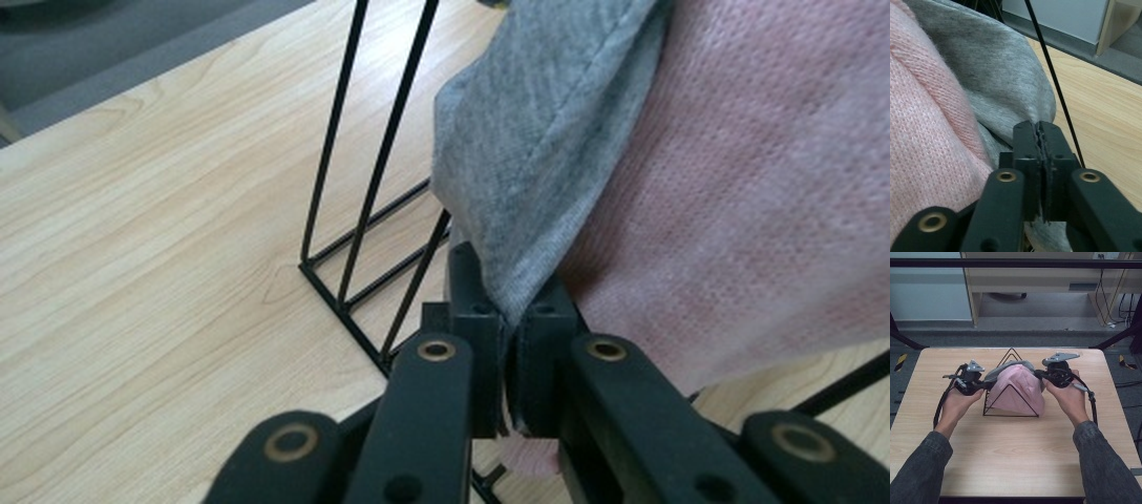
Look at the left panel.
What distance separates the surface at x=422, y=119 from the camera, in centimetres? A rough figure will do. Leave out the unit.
27
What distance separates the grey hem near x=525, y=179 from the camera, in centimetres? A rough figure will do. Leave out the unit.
8
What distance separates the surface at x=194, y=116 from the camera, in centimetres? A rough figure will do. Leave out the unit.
27
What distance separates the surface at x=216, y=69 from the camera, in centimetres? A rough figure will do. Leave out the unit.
29
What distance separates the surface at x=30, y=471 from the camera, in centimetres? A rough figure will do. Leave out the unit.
18
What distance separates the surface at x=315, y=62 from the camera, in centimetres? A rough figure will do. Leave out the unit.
30
